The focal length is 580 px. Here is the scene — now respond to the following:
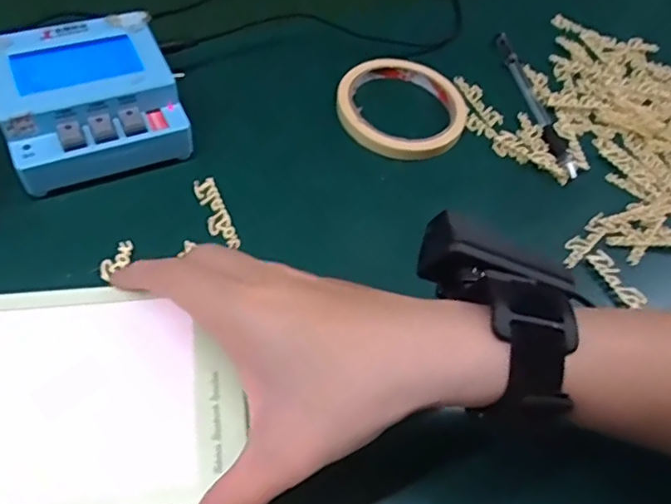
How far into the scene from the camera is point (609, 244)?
15.27 inches

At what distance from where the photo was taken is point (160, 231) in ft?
1.154

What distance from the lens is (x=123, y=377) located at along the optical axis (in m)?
0.254

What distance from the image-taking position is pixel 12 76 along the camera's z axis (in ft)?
1.141

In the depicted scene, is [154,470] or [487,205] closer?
[154,470]

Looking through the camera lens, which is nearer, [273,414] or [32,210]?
[273,414]

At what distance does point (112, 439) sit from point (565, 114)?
1.271 ft

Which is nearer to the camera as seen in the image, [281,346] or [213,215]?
[281,346]

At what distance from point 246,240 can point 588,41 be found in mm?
366

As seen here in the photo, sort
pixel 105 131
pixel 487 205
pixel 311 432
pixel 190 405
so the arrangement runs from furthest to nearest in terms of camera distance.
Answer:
pixel 487 205 > pixel 105 131 > pixel 190 405 > pixel 311 432

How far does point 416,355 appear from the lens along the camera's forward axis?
21.3cm

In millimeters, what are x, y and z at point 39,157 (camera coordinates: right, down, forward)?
(-171, -54, 338)

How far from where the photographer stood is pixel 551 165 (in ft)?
1.355

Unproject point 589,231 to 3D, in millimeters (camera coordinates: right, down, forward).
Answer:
(172, -14, 393)

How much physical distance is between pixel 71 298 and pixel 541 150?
324 millimetres

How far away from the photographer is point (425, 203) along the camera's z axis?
400 mm

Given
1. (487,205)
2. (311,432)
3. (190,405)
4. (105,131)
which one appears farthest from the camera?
(487,205)

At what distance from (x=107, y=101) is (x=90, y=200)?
0.062 meters

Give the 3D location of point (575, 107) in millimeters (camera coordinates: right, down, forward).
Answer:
(189, -113, 457)

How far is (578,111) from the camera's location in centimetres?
45.5

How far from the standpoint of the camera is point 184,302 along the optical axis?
0.240 metres

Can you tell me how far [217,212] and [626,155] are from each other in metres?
0.303
